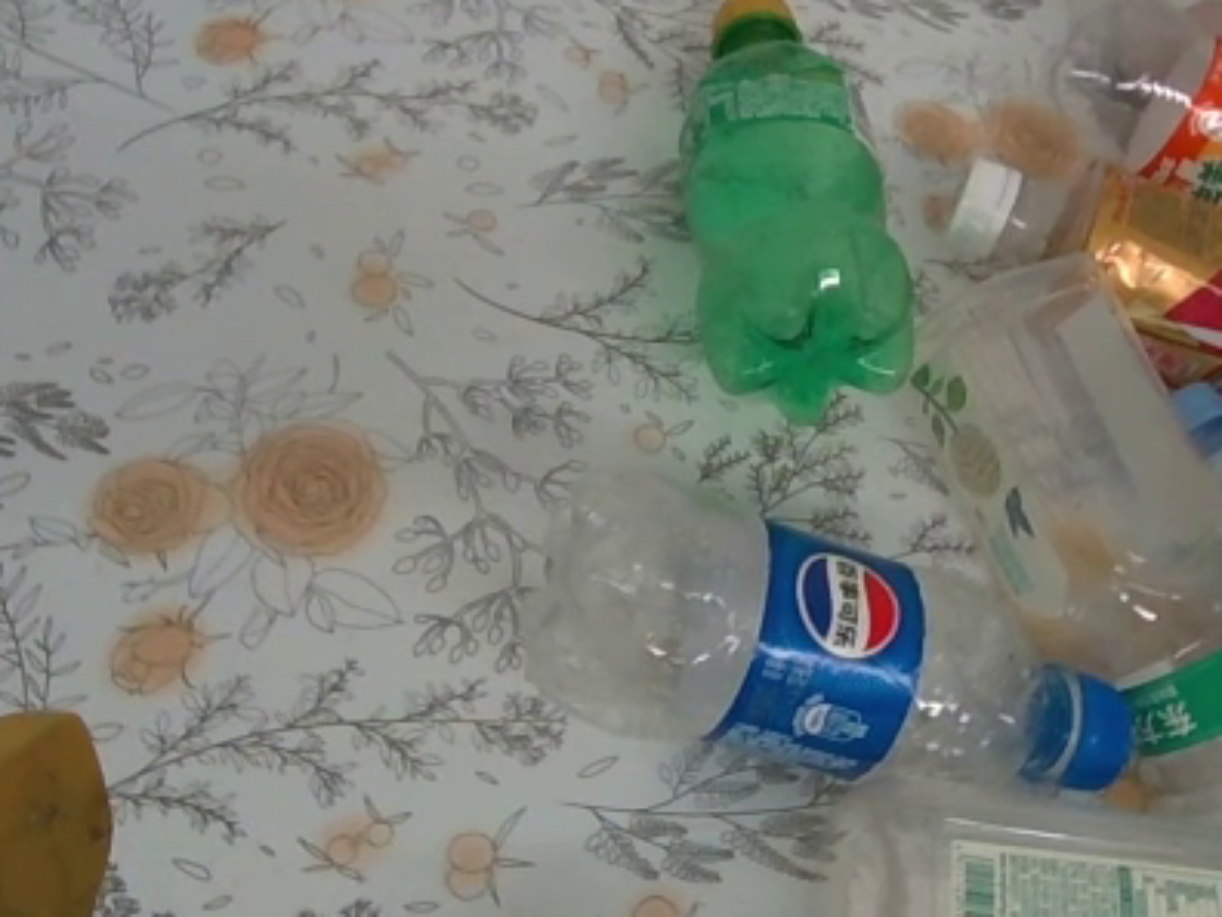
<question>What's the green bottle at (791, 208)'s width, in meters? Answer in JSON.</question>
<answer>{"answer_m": 0.061}</answer>
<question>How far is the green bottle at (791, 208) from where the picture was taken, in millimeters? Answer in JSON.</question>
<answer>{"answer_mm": 345}</answer>
